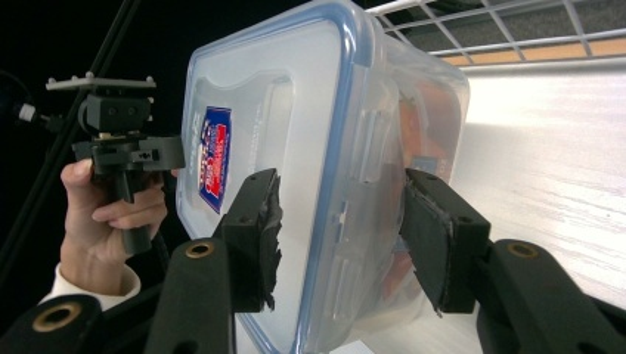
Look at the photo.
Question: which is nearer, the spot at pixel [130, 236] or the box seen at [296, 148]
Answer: the box seen at [296, 148]

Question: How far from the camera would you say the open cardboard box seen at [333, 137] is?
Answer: not in view

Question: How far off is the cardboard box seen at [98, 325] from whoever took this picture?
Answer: not in view

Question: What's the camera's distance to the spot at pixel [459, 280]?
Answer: roughly 7.4 cm

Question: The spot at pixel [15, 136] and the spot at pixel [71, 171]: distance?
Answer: roughly 89.9 cm

